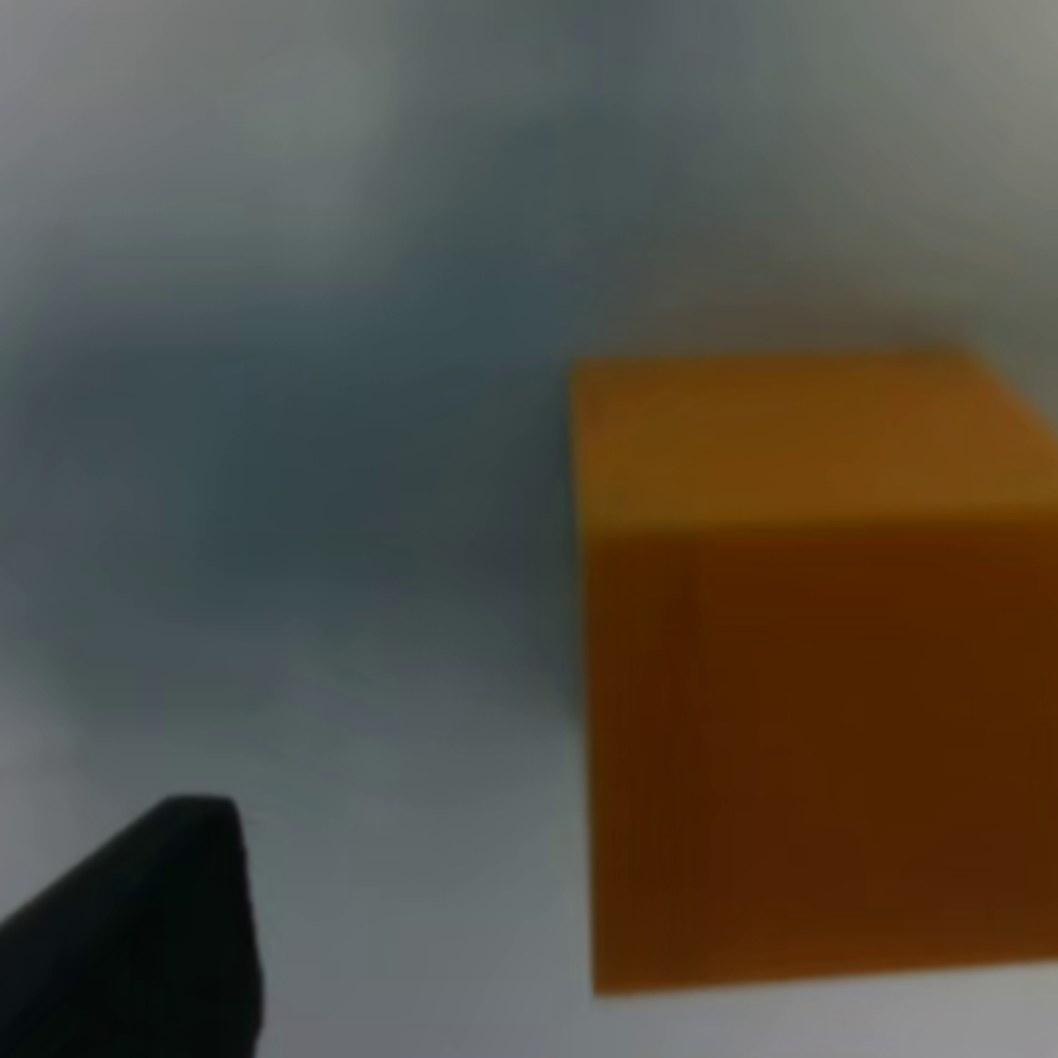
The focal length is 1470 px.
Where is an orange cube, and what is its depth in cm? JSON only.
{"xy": [847, 558], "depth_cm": 10.7}
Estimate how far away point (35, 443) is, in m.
0.134
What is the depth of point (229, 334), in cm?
13.3
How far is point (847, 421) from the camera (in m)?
0.127
